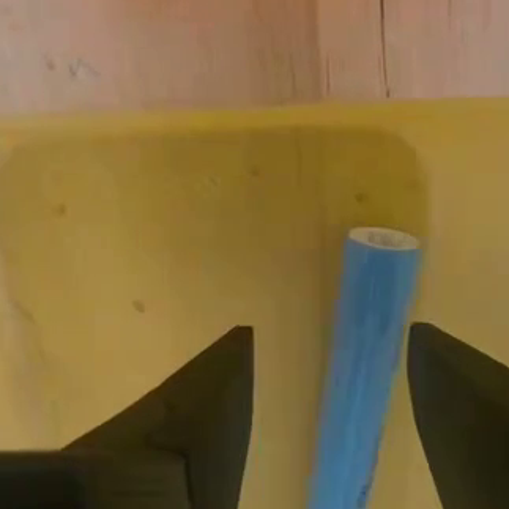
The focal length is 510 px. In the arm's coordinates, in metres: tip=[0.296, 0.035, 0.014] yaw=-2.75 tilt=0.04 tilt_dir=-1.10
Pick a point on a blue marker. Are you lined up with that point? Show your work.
Blue marker: at (361, 350)
Where the gripper would land: (328, 305)
Gap right in the picture ≈ 0.008 m
Gap up in the picture ≈ -0.008 m
Picture right, in the arm's axes = (cos(yaw), sin(yaw)) = (cos(-2.75), sin(-2.75)) = (-0.924, -0.382)
Picture up, in the arm's axes = (-sin(yaw), cos(yaw)) = (0.382, -0.924)
Move = gap right × picture right + gap up × picture up = 0.008 × (-0.924, -0.382) + (-0.008) × (0.382, -0.924) = (-0.010, 0.004) m
Goal = tip + move = (0.296, 0.035) + (-0.010, 0.004) = (0.286, 0.039) m
Length of the move = √((-0.010)² + 0.004²) = 0.011 m
Lined up (within 0.02 m)? 0.011 < 0.02, so yes
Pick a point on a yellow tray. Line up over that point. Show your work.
Yellow tray: at (101, 271)
Where the gripper would land: (328, 305)
Gap right in the picture ≈ -0.059 m
Gap up in the picture ≈ 0.007 m
Picture right, in the arm's axes = (cos(yaw), sin(yaw)) = (cos(-2.75), sin(-2.75)) = (-0.924, -0.382)
Picture up, in the arm's axes = (-sin(yaw), cos(yaw)) = (0.382, -0.924)
Move = gap right × picture right + gap up × picture up = -0.059 × (-0.924, -0.382) + 0.007 × (0.382, -0.924) = (0.057, 0.016) m
Goal = tip + move = (0.296, 0.035) + (0.057, 0.016) = (0.353, 0.051) m
Length of the move = √(0.057² + 0.016²) = 0.059 m
Lined up before the move (within 0.02 m)? 0.059 ≥ 0.02, so no
